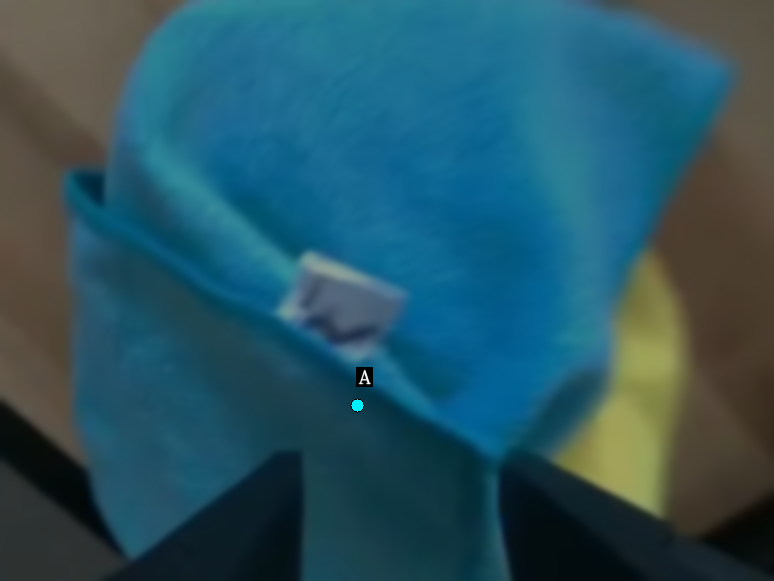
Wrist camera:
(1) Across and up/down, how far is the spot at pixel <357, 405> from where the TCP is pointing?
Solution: Left: 0.9 cm and up: 0.4 cm.
